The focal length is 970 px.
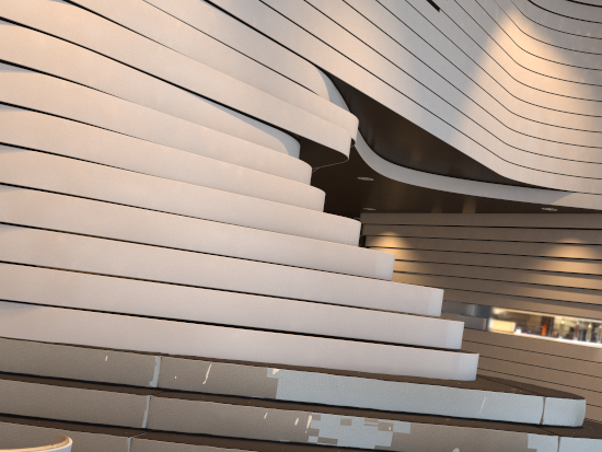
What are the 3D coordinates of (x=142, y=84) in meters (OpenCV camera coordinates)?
(-0.83, -0.74, 5.15)

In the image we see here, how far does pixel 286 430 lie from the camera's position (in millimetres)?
4663

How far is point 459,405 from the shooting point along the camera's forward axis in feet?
17.0

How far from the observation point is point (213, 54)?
18.8 ft

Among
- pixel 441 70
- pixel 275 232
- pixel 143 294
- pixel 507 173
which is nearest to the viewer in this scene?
pixel 143 294

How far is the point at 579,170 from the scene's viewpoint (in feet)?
37.5

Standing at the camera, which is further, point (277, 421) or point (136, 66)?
point (136, 66)

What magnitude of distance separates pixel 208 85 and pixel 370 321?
64.6 inches

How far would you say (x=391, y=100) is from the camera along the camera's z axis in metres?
8.04

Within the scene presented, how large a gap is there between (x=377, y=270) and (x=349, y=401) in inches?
43.7

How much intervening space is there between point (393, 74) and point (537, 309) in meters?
5.82

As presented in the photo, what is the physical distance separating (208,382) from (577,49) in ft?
26.9

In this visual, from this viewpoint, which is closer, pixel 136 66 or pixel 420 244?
pixel 136 66

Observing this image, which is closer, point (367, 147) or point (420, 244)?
point (367, 147)

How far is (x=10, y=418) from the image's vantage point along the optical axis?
172 inches

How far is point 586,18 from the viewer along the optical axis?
11531 mm

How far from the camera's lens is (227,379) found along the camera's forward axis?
4769 millimetres

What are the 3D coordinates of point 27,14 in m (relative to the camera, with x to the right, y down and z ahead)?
(-1.24, -0.96, 4.49)

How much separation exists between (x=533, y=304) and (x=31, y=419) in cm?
952

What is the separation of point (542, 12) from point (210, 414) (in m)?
8.16

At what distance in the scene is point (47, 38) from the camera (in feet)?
15.0

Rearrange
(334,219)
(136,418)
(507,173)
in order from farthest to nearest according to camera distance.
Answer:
(507,173) → (334,219) → (136,418)

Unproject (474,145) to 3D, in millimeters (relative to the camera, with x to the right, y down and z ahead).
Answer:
(1772, -817, 10007)
